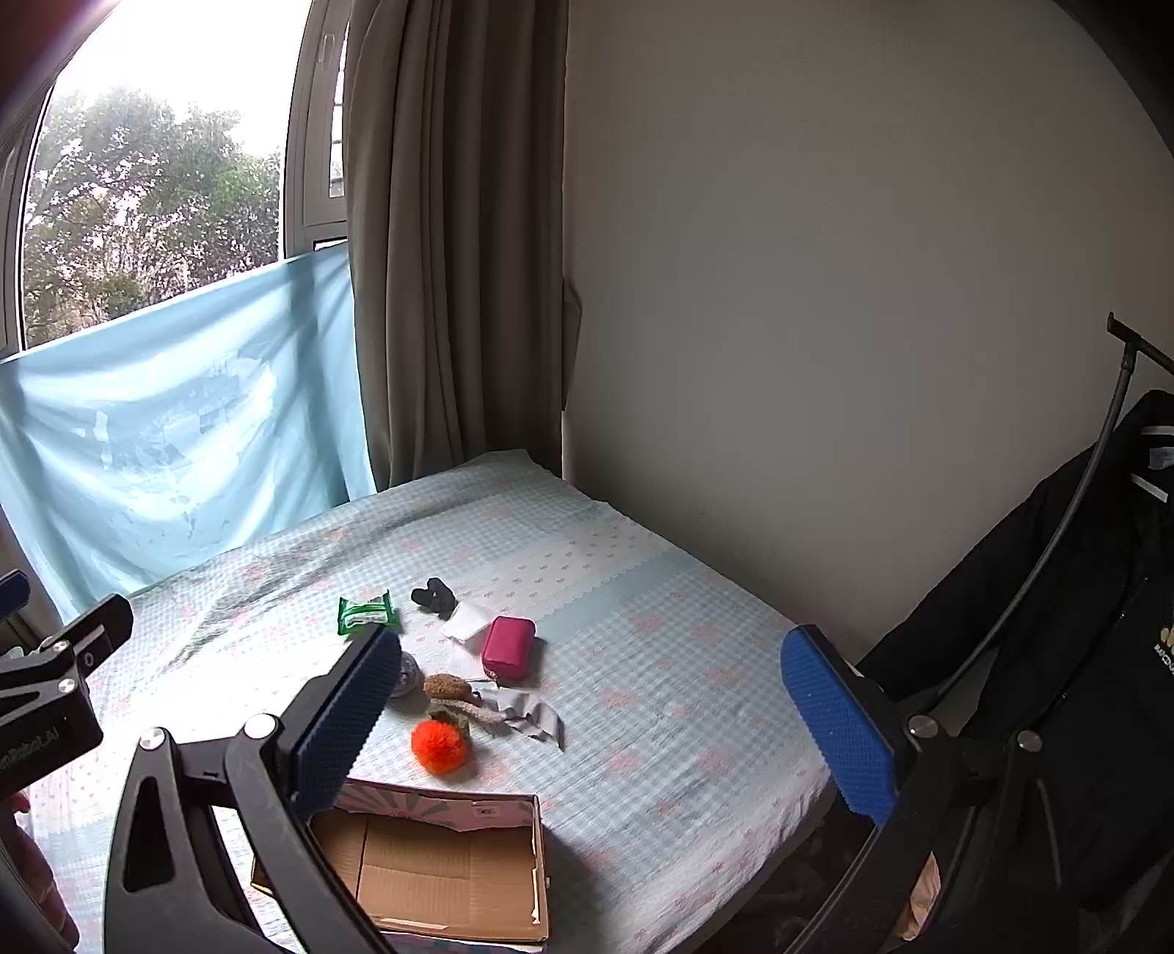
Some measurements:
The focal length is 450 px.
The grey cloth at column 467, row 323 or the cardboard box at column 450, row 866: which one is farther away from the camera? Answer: The grey cloth, it's more distant.
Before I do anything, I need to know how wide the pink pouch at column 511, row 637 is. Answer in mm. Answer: Around 70mm, I'd say.
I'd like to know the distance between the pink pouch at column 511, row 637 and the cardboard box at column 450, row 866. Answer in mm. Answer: approx 352mm
